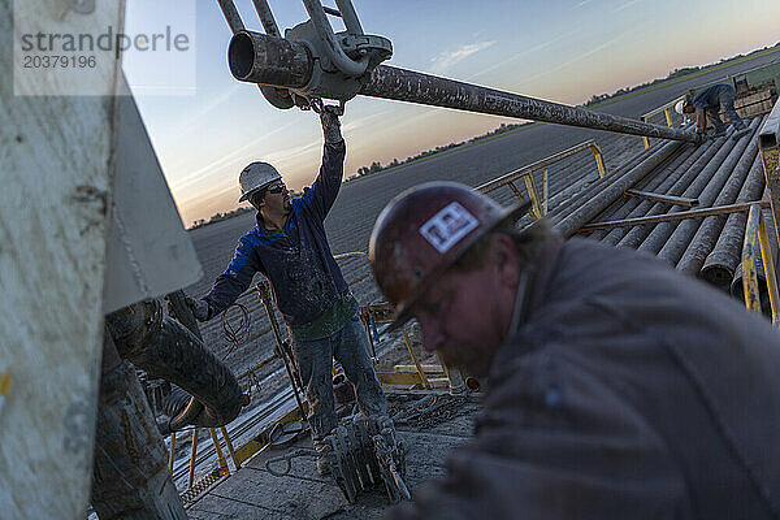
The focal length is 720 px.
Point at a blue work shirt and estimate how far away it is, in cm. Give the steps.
Position in the image: (291, 254)
Endpoints: (213, 315), (345, 146)
Apparent size = √((345 − 213)² + (315 − 146)²) = 214 px
Physical size ≈ 113.9 cm
Depth = focal length × physical size / apparent size = 720 × 113.9 / 214 = 383.2 cm
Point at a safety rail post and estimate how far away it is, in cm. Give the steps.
Position in the image: (278, 338)
Endpoints: (261, 281), (303, 417)
Apparent size = √((303 − 261)² + (417 − 281)²) = 142 px
Physical size ≈ 90.6 cm
Depth = focal length × physical size / apparent size = 720 × 90.6 / 142 = 459.4 cm
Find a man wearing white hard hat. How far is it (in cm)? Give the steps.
Position in the image: (303, 284)
Endpoints: (269, 164), (326, 471)
Apparent size = √((326 − 269)² + (471 − 164)²) = 312 px
Physical size ≈ 167.4 cm
Depth = focal length × physical size / apparent size = 720 × 167.4 / 312 = 386.3 cm
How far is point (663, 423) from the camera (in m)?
1.656
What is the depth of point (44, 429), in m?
1.556
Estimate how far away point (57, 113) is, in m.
1.591
